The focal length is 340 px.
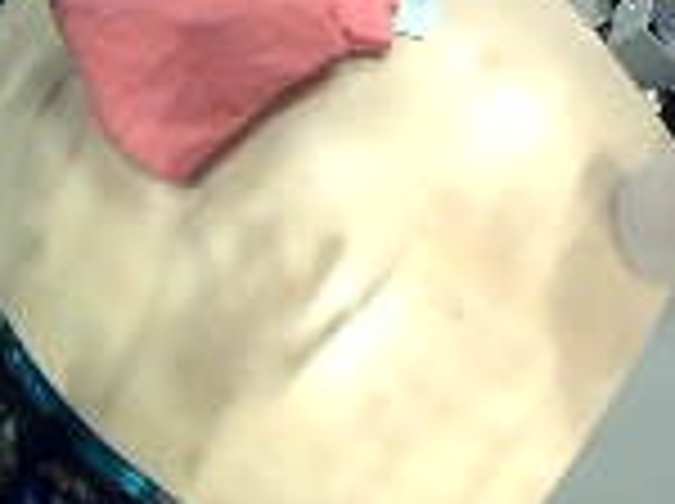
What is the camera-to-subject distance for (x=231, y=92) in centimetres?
28.6

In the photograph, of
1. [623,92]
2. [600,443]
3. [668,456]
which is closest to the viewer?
[623,92]

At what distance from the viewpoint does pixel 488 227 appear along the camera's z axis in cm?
32.4

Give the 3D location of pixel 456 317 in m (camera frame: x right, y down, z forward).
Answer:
(0.116, 0.067, 0.324)

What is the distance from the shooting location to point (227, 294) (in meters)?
0.332

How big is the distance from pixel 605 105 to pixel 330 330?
16.96 inches

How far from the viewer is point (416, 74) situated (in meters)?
0.328

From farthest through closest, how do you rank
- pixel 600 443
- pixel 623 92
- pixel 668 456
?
pixel 600 443, pixel 668 456, pixel 623 92

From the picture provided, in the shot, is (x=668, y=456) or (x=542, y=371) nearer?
(x=542, y=371)

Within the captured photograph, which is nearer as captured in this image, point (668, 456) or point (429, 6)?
point (429, 6)

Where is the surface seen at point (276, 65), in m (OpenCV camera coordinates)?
(-0.063, -0.156, 0.288)

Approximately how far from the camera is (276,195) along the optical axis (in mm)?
331

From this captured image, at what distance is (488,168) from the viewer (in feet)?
1.065

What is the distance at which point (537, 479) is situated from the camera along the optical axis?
0.317m

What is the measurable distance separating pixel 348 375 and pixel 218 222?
0.187 meters

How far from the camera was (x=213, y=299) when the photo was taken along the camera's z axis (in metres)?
0.332

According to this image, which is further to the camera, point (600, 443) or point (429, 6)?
point (600, 443)

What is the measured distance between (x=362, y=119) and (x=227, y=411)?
1.014 ft

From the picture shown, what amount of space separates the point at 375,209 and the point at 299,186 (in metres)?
0.074

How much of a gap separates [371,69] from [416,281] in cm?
21.8

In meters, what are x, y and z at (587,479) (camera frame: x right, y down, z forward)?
(0.584, 0.619, 0.598)

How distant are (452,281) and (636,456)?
756mm

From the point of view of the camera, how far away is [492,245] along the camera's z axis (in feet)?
1.061
